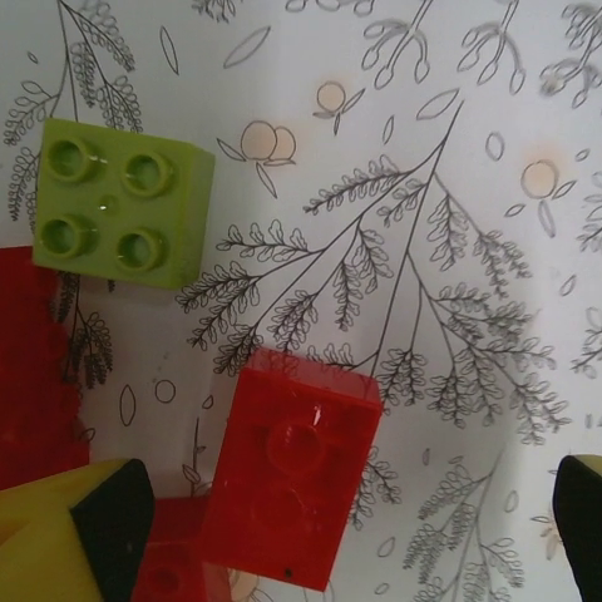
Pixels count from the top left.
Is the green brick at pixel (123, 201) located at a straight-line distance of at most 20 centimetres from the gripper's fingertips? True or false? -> true
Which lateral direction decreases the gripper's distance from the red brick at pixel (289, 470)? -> left
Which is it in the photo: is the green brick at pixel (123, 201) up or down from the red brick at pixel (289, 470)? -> up
